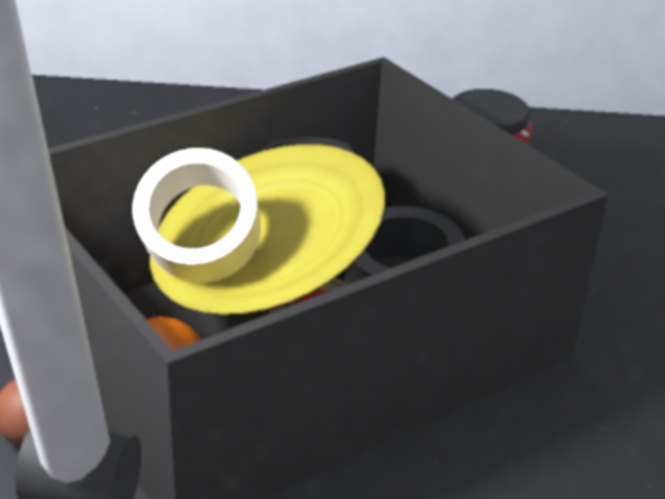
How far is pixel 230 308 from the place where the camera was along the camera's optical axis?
2.936 feet

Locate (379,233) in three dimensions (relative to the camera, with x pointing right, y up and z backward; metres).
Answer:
(0.044, 0.014, -1.050)

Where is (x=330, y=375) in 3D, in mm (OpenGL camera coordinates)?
(-2, -93, -834)

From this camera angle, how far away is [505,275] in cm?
90.0

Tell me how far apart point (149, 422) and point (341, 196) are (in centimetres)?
27.8

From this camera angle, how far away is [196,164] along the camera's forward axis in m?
0.925

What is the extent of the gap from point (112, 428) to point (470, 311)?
0.968 feet

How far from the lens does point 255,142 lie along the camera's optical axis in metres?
1.071

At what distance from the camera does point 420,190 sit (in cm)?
112.5

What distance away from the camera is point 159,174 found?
91.9 cm

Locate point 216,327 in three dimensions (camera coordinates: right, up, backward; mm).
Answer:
(-105, -71, -1030)

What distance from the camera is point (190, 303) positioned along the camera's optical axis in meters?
0.913

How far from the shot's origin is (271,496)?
0.865m

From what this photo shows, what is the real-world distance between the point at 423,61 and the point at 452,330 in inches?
25.18

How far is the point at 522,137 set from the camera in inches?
43.68
